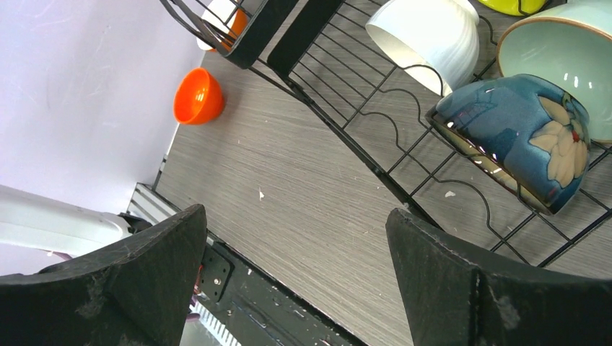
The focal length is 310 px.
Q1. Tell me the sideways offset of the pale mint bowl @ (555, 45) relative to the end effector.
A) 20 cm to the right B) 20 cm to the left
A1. A

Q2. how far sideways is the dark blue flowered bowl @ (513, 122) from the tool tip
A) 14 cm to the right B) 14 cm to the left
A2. A

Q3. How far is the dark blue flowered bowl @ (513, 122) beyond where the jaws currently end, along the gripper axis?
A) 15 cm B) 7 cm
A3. B

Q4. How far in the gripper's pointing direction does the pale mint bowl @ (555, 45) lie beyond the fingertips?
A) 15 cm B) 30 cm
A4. A

